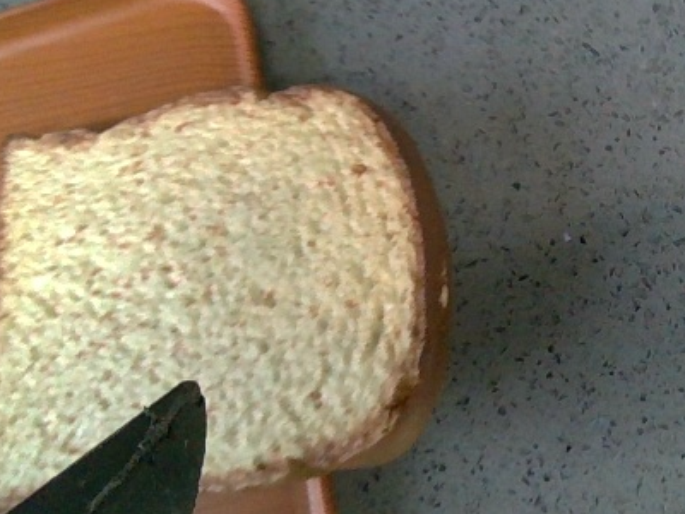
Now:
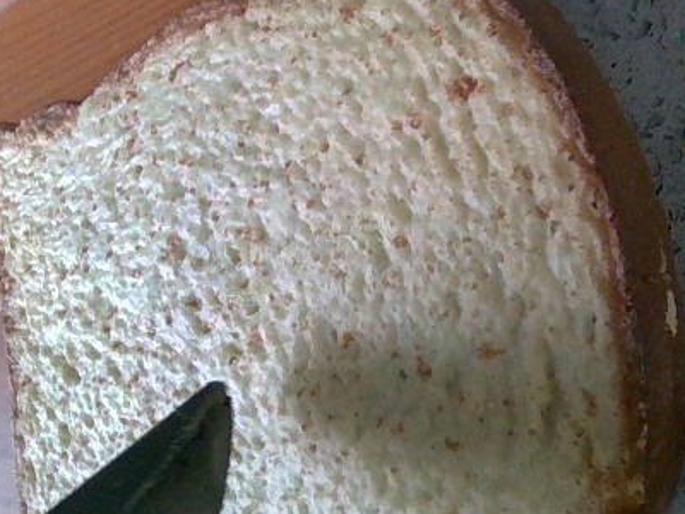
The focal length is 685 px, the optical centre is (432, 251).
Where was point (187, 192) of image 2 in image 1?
[175, 200]
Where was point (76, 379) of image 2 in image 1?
[54, 314]
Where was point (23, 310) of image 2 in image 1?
[13, 265]
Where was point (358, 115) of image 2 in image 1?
[299, 173]
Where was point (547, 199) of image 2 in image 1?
[392, 230]
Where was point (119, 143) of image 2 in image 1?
[127, 162]
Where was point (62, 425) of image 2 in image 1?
[33, 347]
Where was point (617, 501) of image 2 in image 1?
[404, 381]
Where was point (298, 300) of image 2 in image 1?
[242, 271]
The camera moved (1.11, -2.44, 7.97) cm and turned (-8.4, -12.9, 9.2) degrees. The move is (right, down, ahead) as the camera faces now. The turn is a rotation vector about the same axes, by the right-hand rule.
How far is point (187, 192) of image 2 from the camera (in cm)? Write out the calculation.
Match in image 1: (175, 200)
Lens distortion: small
With the camera's turn undone = (175, 200) rotated by (8.4, 12.9, -9.2) degrees = (324, 132)
Disparity in x = 324 - 187 = 137 px
Pixels from centre = 324 - 432 = -108 px
Depth = (focal length * move right - pixels from centre * move ahead) / disparity = (685 * 1.11 - (-108) * 7.97) / 137 = (760.35 - (-860.76)) / 137 = 1621.11 / 137 = 11.8 cm
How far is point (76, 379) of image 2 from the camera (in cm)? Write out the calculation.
Match in image 1: (54, 314)
Lens distortion: small
With the camera's turn undone = (54, 314) rotated by (8.4, 12.9, -9.2) degrees = (243, 255)
Disparity in x = 243 - 76 = 167 px
Pixels from centre = 243 - 432 = -189 px
Depth = (focal length * move right - pixels from centre * move ahead) / disparity = (685 * 1.11 - (-189) * 7.97) / 167 = (760.35 - (-1506.33)) / 167 = 2266.68 / 167 = 13.6 cm
